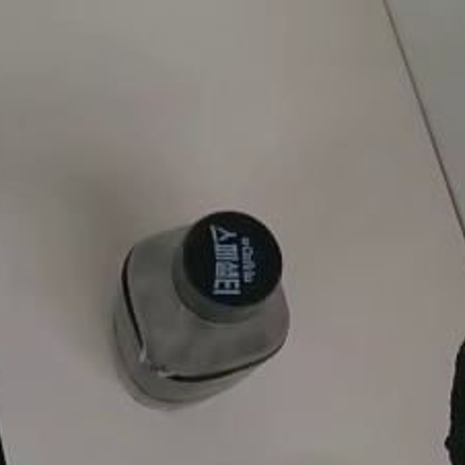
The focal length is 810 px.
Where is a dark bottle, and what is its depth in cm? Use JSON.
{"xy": [202, 303], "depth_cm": 29.9}
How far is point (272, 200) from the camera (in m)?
0.495
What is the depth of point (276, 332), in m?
0.338
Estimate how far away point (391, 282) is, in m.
0.498
